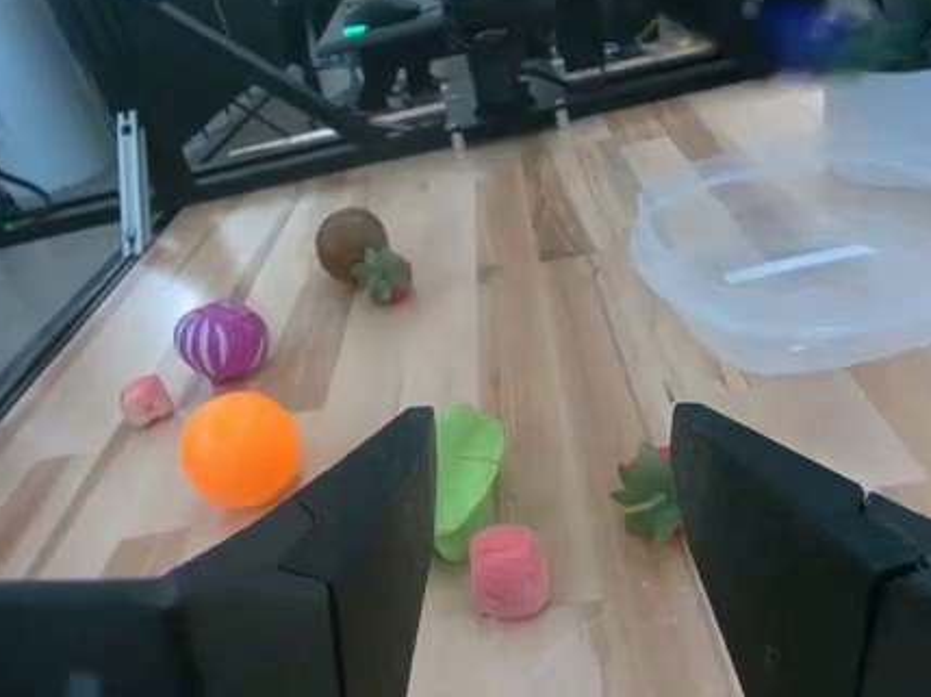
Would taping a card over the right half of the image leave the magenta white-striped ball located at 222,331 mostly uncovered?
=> yes
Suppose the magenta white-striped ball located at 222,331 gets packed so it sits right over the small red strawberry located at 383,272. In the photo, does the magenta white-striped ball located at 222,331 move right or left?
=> right
